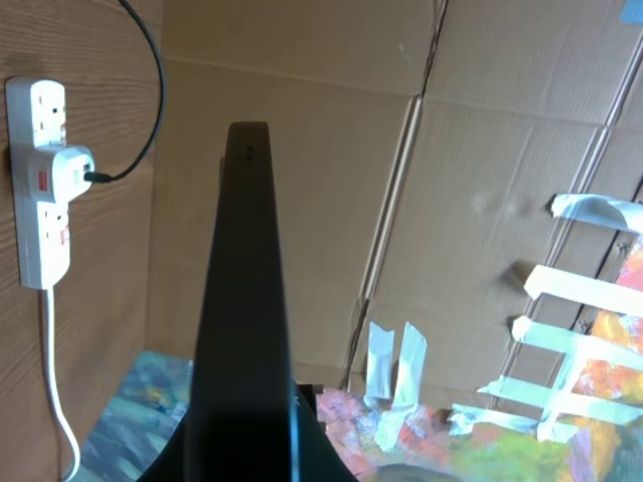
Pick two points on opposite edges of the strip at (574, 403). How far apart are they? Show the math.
Physical size ≈ 30.8 cm
Edge pixels: (489, 384), (635, 418)
Size in the image = √((635 - 489)² + (418 - 384)²) = 150 px
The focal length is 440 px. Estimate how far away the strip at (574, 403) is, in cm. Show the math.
Distance = focal length · physical size / size in the image = 440 · 30.8 / 150 = 90.3 cm
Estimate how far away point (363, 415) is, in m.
0.954
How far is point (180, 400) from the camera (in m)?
0.992
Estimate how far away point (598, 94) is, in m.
0.687
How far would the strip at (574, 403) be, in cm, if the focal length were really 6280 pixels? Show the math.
Distance = focal length · physical size / size in the image = 6280 · 30.8 / 150 = 1289.5 cm
